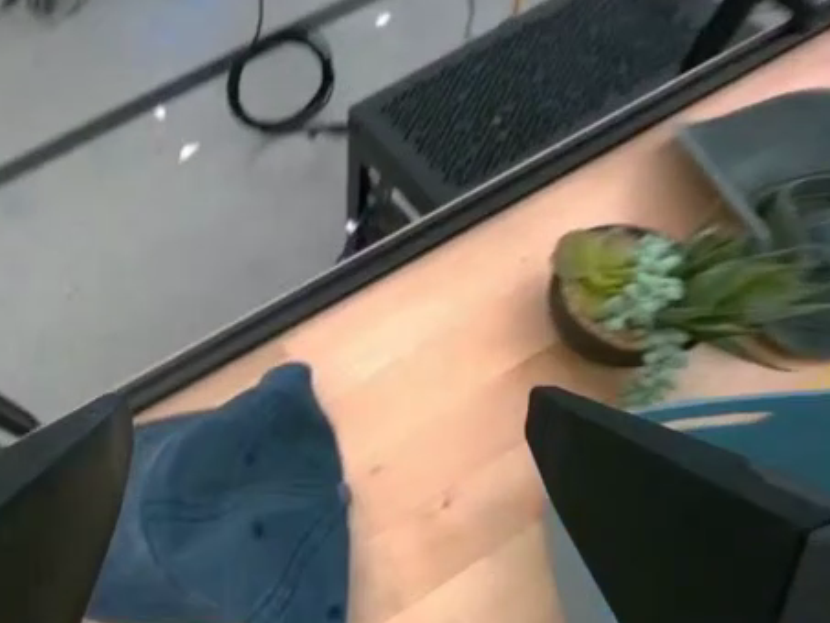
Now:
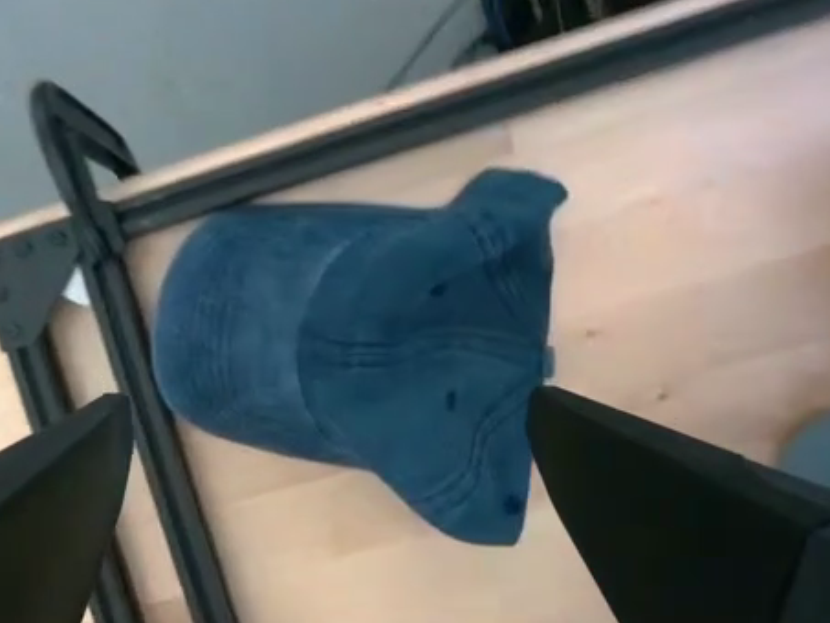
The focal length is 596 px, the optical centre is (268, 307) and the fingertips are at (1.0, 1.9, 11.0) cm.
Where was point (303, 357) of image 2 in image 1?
[145, 525]
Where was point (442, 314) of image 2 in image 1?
[258, 476]
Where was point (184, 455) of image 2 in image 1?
out of view
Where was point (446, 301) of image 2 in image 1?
[259, 467]
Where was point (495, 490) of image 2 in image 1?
[313, 597]
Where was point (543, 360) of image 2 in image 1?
[340, 493]
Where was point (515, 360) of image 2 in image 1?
[317, 495]
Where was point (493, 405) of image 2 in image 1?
[307, 534]
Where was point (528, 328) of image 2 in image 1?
[328, 474]
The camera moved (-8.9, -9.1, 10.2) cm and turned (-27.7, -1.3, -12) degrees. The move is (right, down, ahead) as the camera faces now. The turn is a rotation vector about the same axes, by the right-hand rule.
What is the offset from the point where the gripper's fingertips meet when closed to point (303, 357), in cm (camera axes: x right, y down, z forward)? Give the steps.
In image 1: (145, 525)
Lens distortion: small
With the camera's turn undone = (145, 525) rotated by (27.7, 1.3, 12) degrees = (153, 202)
Disparity in y = 202 - 357 = -155 px
Pixels from centre = 202 - 307 = -105 px
Depth = (focal length * move down - pixels from centre * move ahead) / disparity = (596 * (-9.1) - (-105) * 10.2) / (-155) = (-5423.6 - (-1071)) / (-155) = -4352.6 / (-155) = 28.1 cm
Right of the camera = (x - centre x) * depth / focal length = (303 - 268) * 28.1 / 596 = 1.7 cm
Down from the camera = (y - centre y) * depth / focal length = (357 - 307) * 28.1 / 596 = 2.4 cm
Offset = (right, down, depth) - fingertips = (1.7, 2.4, 28.1) - (1.0, 1.9, 11.0) = (0.7, 0.5, 17.1) cm
Between the fingers? no
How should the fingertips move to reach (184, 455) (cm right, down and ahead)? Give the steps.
In image 1: out of view, so can't triangulate
Depth by eye: about 34.4 cm
Right of the camera = (x - centre x) * depth / focal length = (184 - 268) * 34.4 / 596 = -4.8 cm
Down from the camera = (y - centre y) * depth / focal length = (455 - 307) * 34.4 / 596 = 8.5 cm
Offset = (right, down, depth) - fingertips = (-4.8, 8.5, 34.4) - (1.0, 1.9, 11.0) = (-5.8, 6.6, 23.4) cm
Between the fingers? no
